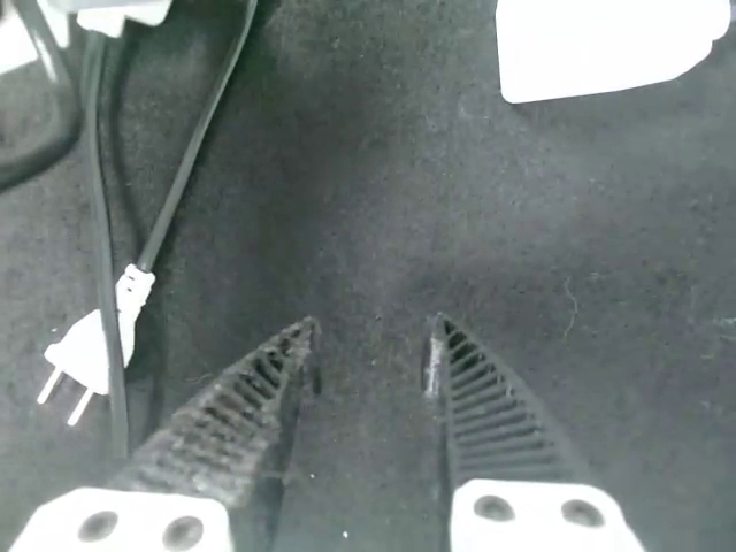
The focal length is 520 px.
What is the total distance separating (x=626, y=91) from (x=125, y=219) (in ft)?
0.50

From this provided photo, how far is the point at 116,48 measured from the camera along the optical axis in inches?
6.39

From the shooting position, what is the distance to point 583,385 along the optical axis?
0.15 m

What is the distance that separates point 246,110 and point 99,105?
0.05 meters

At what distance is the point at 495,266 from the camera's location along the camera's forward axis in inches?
6.01

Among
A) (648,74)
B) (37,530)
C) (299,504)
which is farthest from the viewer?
(299,504)

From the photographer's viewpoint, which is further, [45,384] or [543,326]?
[45,384]

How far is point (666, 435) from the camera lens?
0.15 metres

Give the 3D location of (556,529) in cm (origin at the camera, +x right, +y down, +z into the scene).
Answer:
(2.7, 3.6, 7.2)

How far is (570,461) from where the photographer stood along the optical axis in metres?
0.09

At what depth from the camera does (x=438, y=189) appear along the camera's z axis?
0.15 meters

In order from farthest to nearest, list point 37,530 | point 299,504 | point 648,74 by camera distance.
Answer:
point 299,504 → point 648,74 → point 37,530

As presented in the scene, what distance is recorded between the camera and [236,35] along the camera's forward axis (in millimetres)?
158

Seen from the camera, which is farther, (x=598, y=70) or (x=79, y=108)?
(x=79, y=108)

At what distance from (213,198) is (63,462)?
0.334ft

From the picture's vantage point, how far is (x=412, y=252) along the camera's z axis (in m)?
0.15

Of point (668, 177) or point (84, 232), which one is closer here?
point (668, 177)

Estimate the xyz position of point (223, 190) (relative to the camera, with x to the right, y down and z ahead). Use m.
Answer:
(-0.042, -0.024, 0.161)

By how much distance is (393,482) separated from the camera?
0.525 ft

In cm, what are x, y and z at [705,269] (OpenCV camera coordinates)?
(9.5, 0.1, 14.6)

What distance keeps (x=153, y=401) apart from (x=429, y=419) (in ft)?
0.29

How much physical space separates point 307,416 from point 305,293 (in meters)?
0.04

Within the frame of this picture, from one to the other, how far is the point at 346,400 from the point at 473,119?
0.09 m
